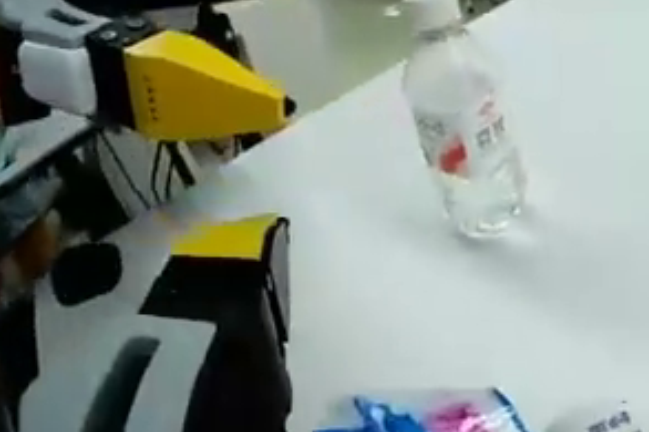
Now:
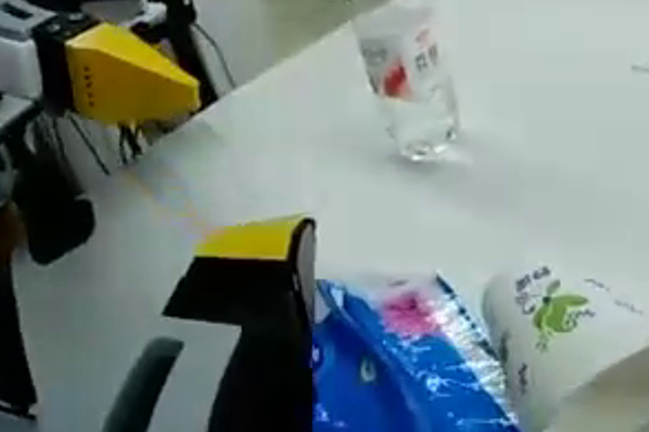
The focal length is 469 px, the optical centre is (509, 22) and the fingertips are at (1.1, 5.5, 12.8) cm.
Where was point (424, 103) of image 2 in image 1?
[486, 179]
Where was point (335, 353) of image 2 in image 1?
out of view
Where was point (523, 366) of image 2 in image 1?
out of view
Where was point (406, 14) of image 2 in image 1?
[466, 82]
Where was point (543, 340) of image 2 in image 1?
out of view
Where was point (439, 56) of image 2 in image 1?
[505, 126]
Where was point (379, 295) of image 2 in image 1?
[426, 406]
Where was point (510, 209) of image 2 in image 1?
[581, 304]
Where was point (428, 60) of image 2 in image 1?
[492, 135]
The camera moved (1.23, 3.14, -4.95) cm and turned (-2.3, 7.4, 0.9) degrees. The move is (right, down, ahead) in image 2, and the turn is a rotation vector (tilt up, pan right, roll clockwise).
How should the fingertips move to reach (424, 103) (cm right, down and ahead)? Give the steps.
Same point in image 1: (486, 179)
Lens distortion: too large to triangulate
Depth ≈ 33.4 cm
Right of the camera ≈ -6.2 cm
Down from the camera ≈ 5.9 cm
From the fingertips = (right, down, depth) − fingertips = (-6.2, 5.9, 33.4) − (1.1, 5.5, 12.8) = (-7.3, 0.4, 20.6) cm
Is that point where the fingertips would close? no
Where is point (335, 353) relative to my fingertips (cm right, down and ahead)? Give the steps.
Same point in image 1: out of view, so can't triangulate
Depth ≈ 18.8 cm
Right of the camera ≈ -9.1 cm
Down from the camera ≈ 17.4 cm
From the fingertips = (right, down, depth) − fingertips = (-9.1, 17.4, 18.8) − (1.1, 5.5, 12.8) = (-10.2, 11.9, 6.0) cm
Is that point where the fingertips would close? no
